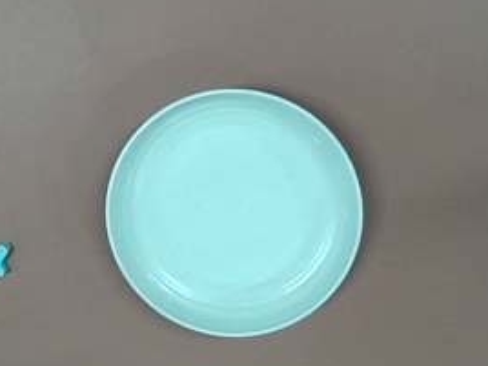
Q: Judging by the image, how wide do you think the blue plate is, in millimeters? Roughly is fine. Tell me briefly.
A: Somewhere near 198 millimeters.
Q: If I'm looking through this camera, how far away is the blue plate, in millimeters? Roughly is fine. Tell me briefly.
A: Around 565 millimeters.
